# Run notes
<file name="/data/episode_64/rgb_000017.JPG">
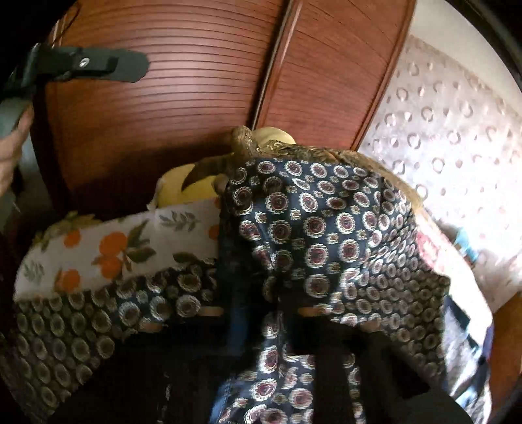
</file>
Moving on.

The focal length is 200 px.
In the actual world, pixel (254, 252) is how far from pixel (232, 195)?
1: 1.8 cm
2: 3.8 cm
2: 3.8 cm
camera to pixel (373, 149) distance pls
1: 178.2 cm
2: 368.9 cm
1: 178.2 cm
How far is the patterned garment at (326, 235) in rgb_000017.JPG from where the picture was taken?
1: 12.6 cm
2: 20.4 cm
1: 12.6 cm
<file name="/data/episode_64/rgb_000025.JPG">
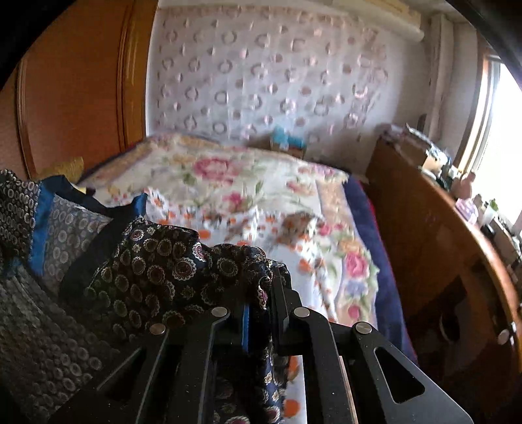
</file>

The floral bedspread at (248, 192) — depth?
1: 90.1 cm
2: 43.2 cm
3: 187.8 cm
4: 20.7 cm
1: 90.1 cm
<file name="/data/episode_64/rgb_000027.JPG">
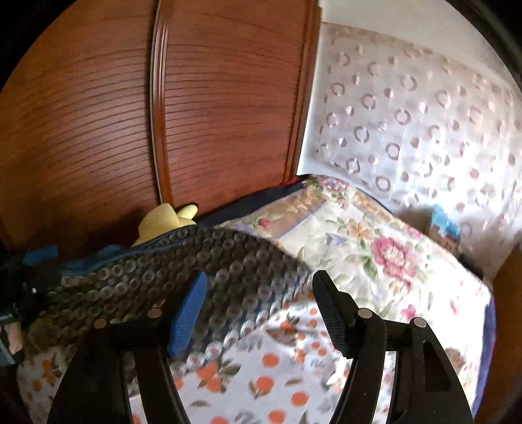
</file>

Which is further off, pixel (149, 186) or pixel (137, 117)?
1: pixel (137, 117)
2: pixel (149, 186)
2: pixel (149, 186)
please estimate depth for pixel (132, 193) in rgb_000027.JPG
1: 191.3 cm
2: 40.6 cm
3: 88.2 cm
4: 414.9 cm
2: 40.6 cm
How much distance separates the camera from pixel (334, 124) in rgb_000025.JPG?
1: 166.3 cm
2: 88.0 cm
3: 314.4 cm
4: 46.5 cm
1: 166.3 cm
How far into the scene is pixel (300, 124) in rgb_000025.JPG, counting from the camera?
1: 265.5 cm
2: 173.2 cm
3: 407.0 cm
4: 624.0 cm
2: 173.2 cm
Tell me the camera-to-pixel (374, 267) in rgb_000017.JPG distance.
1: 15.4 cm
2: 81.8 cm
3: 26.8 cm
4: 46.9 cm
1: 15.4 cm
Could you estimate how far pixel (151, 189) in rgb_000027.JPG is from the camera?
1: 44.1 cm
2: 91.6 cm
1: 44.1 cm
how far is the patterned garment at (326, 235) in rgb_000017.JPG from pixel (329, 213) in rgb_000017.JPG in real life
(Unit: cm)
1.6 cm
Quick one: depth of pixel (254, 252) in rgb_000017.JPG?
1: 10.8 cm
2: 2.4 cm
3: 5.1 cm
1: 10.8 cm
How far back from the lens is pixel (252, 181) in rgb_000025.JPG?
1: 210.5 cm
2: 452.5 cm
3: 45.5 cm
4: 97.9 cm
4: 97.9 cm
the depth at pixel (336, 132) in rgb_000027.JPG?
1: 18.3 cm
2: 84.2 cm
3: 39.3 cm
2: 84.2 cm
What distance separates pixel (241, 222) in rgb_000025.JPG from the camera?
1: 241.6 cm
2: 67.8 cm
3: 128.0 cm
2: 67.8 cm
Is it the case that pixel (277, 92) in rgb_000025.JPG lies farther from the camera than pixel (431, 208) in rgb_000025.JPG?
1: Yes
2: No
1: Yes
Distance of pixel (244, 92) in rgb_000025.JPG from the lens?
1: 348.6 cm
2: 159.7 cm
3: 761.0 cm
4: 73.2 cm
2: 159.7 cm
